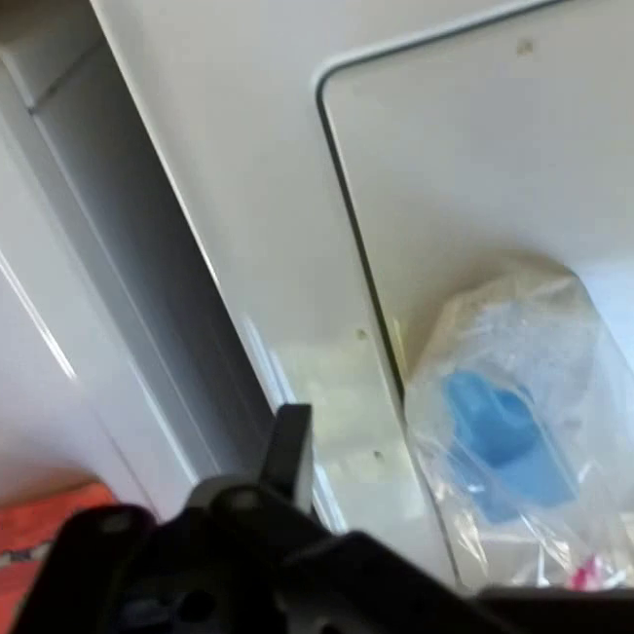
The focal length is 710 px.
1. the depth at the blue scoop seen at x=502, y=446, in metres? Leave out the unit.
0.412
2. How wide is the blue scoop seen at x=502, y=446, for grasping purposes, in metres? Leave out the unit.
0.058
